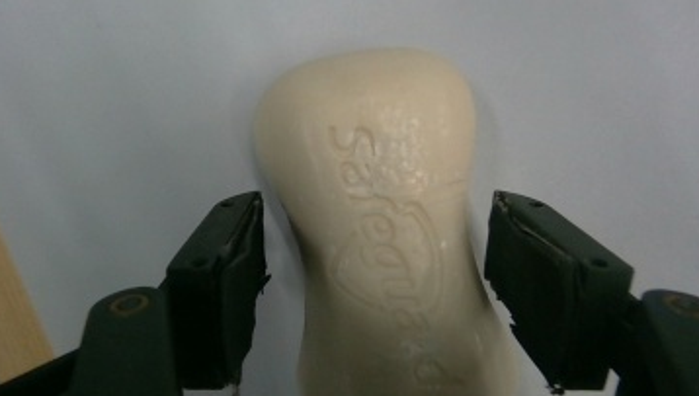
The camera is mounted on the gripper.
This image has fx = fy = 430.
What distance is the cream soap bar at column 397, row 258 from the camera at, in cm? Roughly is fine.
7
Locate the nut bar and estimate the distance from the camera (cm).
Not found
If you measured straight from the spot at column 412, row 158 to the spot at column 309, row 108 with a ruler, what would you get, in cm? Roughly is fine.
2
